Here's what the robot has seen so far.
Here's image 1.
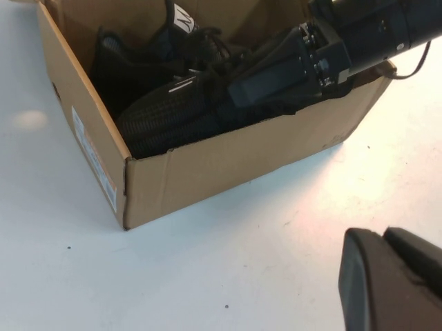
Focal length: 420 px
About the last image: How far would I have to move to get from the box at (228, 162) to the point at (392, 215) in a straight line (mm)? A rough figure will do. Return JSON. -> {"answer_mm": 225}
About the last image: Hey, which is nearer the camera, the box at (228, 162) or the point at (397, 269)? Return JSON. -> {"answer": "point at (397, 269)"}
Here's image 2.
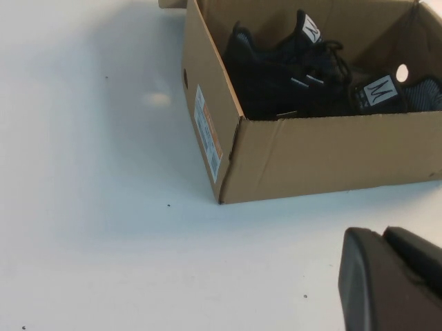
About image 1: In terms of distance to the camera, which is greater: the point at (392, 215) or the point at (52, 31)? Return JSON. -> {"answer": "point at (392, 215)"}
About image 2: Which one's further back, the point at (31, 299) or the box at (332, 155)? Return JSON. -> {"answer": "box at (332, 155)"}
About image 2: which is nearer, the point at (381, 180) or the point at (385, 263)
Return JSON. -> {"answer": "point at (385, 263)"}
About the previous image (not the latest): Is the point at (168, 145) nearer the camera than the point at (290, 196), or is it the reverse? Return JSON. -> {"answer": "point at (168, 145)"}
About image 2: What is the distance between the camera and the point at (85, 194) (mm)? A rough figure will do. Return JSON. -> {"answer_mm": 433}
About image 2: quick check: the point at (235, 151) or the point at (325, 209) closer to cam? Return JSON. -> {"answer": "point at (235, 151)"}
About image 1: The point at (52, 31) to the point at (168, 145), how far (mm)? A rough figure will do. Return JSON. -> {"answer_mm": 156}
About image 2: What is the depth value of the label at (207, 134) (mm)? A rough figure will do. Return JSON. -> {"answer_mm": 451}
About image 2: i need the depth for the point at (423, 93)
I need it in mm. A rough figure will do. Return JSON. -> {"answer_mm": 533}
